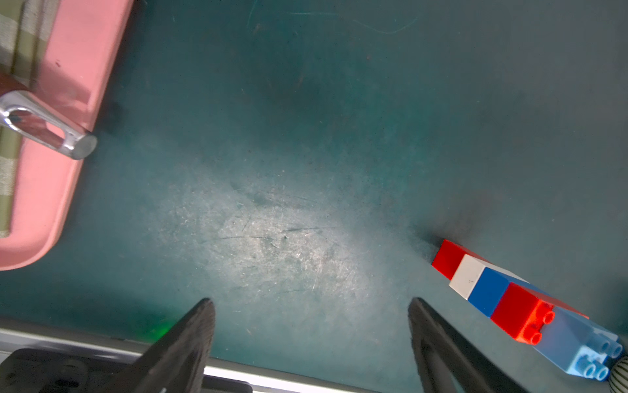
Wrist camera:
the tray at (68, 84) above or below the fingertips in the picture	above
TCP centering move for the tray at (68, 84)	left 15.0 centimeters, then up 8.2 centimeters
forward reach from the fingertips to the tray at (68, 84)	8.6 centimeters
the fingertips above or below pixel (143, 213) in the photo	below
